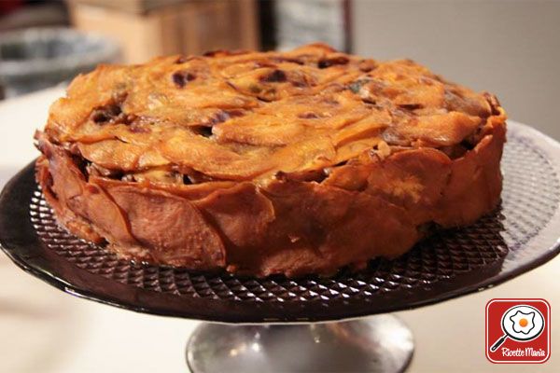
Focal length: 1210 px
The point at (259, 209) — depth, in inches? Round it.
23 inches
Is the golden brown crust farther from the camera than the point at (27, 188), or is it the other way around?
The point at (27, 188)
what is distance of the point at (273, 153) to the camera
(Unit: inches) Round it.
24 inches
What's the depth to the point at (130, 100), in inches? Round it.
26 inches
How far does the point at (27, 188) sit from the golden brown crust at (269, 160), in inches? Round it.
7 inches
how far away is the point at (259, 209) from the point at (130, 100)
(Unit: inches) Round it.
5 inches
